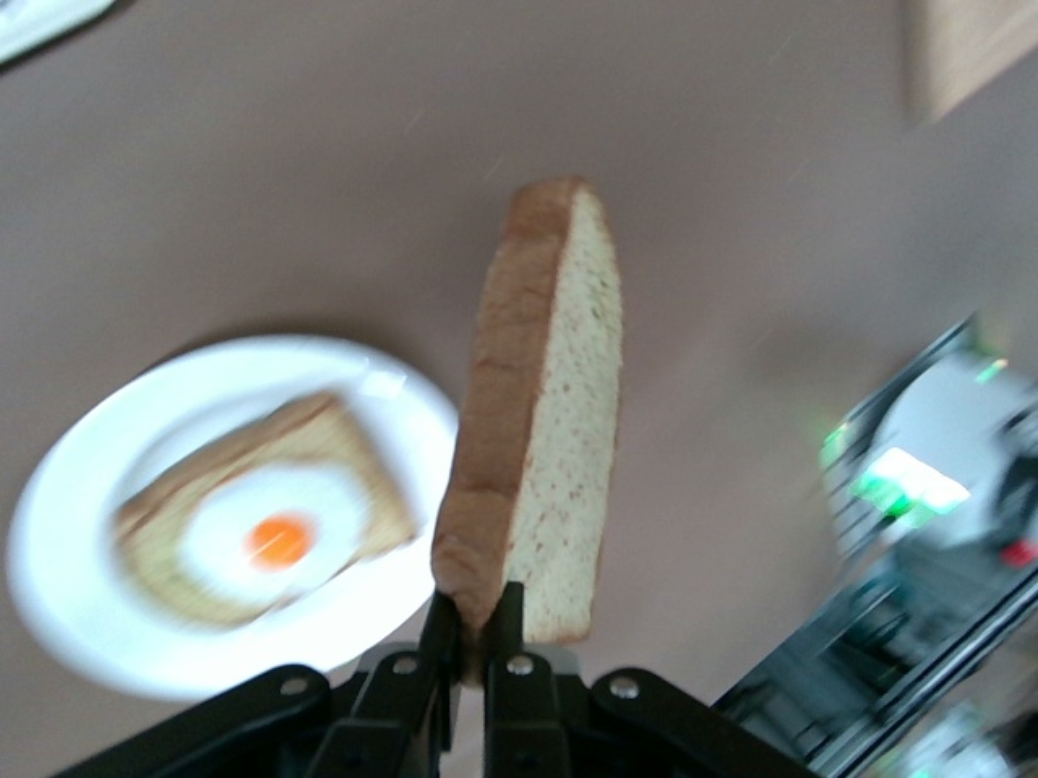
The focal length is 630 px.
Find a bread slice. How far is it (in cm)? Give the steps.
Location: (521, 517)
Endpoints: (512, 580), (570, 179)
Span in the image = √((570 - 512)² + (580 - 179)²) = 405 px
Actual span ≈ 10.5 cm
Depth = focal length · actual span / span in the image = 630 · 10.5 / 405 = 16.3 cm
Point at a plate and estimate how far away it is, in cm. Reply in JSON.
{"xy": [88, 615], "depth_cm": 33.3}
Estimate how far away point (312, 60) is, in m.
0.288
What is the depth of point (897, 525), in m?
0.719
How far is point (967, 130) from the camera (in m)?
0.496
